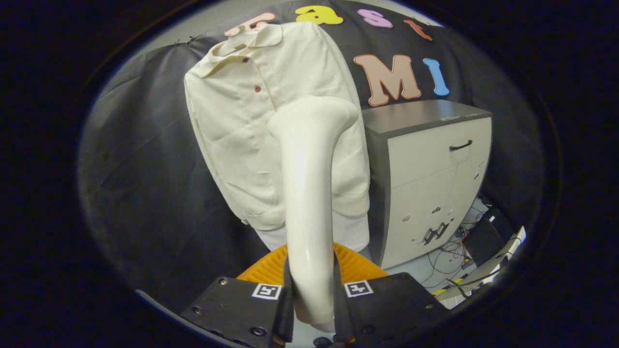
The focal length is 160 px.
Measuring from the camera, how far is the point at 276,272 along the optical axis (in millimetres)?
90

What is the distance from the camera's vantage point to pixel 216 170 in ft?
1.16

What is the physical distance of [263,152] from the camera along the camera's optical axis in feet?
1.05

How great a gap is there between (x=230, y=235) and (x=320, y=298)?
1.792 feet

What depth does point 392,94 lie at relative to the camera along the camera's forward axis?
1.784 feet

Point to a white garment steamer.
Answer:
[309, 183]

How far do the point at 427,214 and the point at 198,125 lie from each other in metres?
0.73

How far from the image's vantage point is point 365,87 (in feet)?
1.76

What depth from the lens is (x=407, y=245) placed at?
21.55 inches

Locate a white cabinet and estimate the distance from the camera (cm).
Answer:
(425, 179), 32.5 cm

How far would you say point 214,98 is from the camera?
0.26m

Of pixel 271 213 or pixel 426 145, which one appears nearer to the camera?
pixel 426 145

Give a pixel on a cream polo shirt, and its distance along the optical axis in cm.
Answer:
(242, 120), 28.6 cm

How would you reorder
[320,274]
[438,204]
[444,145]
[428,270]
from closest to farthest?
[320,274] < [444,145] < [438,204] < [428,270]

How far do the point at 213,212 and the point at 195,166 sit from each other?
194 mm

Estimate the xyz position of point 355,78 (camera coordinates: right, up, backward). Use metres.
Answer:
(0.176, 0.489, -0.511)

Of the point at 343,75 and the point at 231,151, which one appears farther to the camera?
the point at 231,151

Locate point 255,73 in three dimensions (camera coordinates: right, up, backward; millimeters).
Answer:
(-117, 247, -231)

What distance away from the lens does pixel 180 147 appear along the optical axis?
1.267 ft

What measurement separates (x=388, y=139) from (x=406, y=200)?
206 millimetres
